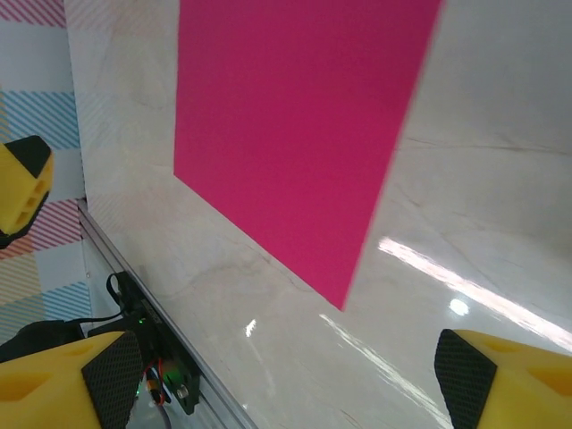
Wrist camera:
1. The sheet @ (295,125) or the point at (287,371): which one is nearer the camera? Tell me briefly.
Looks like the sheet @ (295,125).
2. Compute the depth of the point at (304,125) in camera coordinates. Tell me briefly.
About 18 centimetres.
3. How far is the point at (479,344) from where the picture was taken? Tell me briefly.
Roughly 8 centimetres from the viewpoint.
